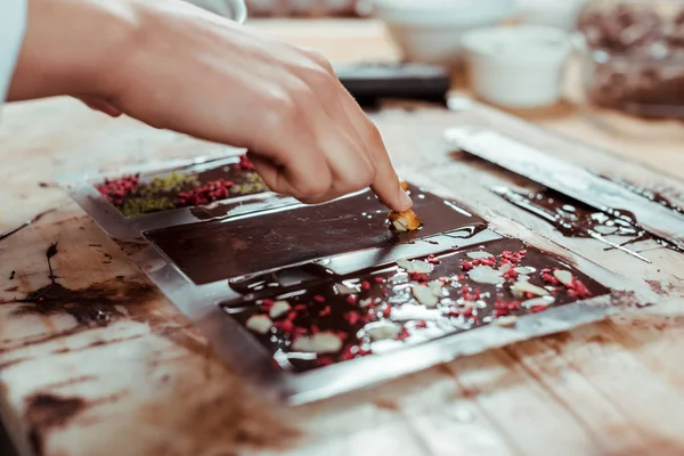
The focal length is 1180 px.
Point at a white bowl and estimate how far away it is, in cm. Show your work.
Pixel: (518, 64)
Opposite edges: (467, 60), (564, 66)
Apparent span = √((564 - 467)² + (66 - 60)²) = 97 px
True span ≈ 8.2 cm
Distance = focal length · true span / apparent span = 1180 · 8.2 / 97 = 99.8 cm
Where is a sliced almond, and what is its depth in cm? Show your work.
Pixel: (318, 343)
Opposite edges: (292, 344), (341, 342)
Apparent span = √((341 - 292)² + (344 - 342)²) = 49 px
True span ≈ 2.3 cm
Distance = focal length · true span / apparent span = 1180 · 2.3 / 49 = 55.4 cm
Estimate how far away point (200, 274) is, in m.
0.619
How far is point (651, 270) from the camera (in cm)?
64.7
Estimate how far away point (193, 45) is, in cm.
58.2
